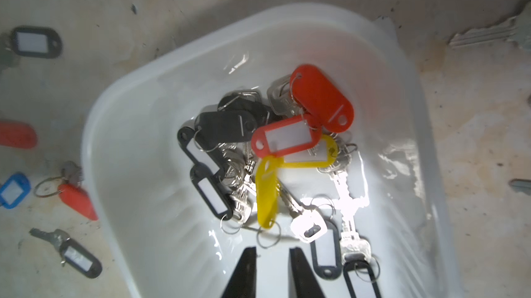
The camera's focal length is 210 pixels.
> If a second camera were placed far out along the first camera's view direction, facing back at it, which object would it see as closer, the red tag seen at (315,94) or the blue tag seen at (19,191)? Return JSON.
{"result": "the blue tag"}
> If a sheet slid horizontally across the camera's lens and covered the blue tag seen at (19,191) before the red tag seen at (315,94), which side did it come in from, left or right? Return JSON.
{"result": "left"}
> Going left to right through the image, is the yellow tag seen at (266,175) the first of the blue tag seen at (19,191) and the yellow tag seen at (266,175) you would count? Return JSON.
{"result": "no"}
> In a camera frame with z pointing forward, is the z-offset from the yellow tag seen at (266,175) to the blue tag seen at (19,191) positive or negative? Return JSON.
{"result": "positive"}
